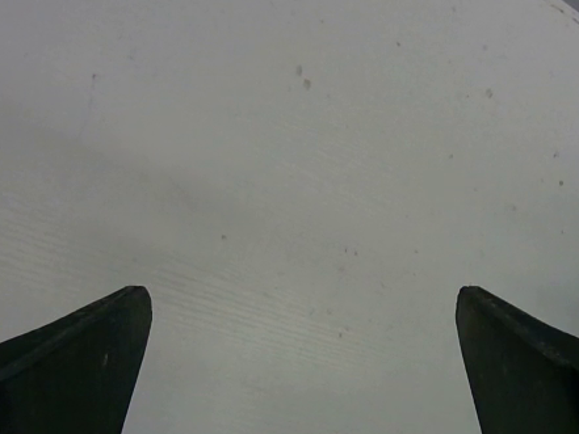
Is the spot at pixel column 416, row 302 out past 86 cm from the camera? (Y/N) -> N
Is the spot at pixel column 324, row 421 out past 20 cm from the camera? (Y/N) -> Y
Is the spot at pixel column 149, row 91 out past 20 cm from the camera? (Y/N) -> Y
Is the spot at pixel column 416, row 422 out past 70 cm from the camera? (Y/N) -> N
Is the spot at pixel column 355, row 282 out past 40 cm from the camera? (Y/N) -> N
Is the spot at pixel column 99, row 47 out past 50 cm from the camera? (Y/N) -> N
